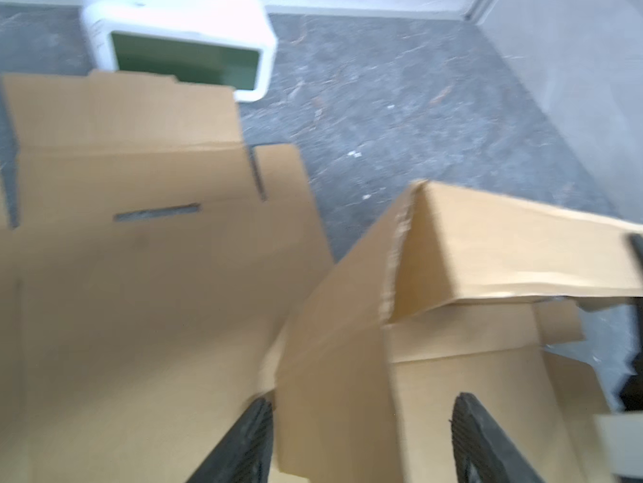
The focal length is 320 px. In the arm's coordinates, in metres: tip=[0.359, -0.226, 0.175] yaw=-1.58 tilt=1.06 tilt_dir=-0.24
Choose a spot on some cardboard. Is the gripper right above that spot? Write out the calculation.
Cardboard: at (92, 331)
Spot straight below the gripper: (284, 432)
Offset right in the picture ≈ -0.120 m
Offset up in the picture ≈ 0.053 m
Picture right, in the arm's axes = (cos(yaw), sin(yaw)) = (cos(-1.58), sin(-1.58)) = (-0.009, -1.000)
Picture up, in the arm's axes = (-sin(yaw), cos(yaw)) = (1.000, -0.009)
Move = offset right × picture right + offset up × picture up = -0.120 × (-0.009, -1.000) + 0.053 × (1.000, -0.009) = (0.054, 0.120) m
New position = tip + move = (0.359, -0.226) + (0.054, 0.120) = (0.413, -0.106) m
Distance to move = √(0.054² + 0.120²) = 0.132 m
Lined up (within 0.02 m)? 0.132 ≥ 0.02, so no
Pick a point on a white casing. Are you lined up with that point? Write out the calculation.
White casing: at (136, 4)
Spot straight below the gripper: (284, 432)
Offset right in the picture ≈ -0.144 m
Offset up in the picture ≈ 0.247 m
Picture right, in the arm's axes = (cos(yaw), sin(yaw)) = (cos(-1.58), sin(-1.58)) = (-0.009, -1.000)
Picture up, in the arm's axes = (-sin(yaw), cos(yaw)) = (1.000, -0.009)
Move = offset right × picture right + offset up × picture up = -0.144 × (-0.009, -1.000) + 0.247 × (1.000, -0.009) = (0.248, 0.142) m
New position = tip + move = (0.359, -0.226) + (0.248, 0.142) = (0.607, -0.084) m
Distance to move = √(0.248² + 0.142²) = 0.286 m
Lined up (within 0.02 m)? 0.286 ≥ 0.02, so no
